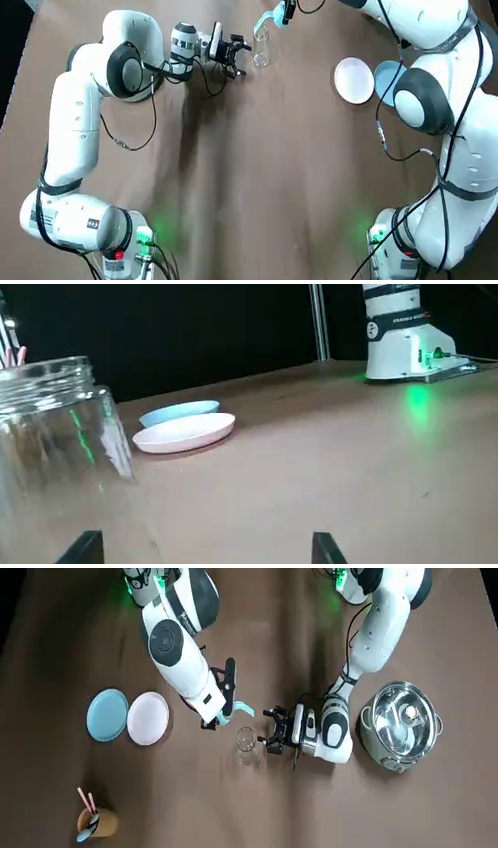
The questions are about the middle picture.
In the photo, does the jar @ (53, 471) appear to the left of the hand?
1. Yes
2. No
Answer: 1
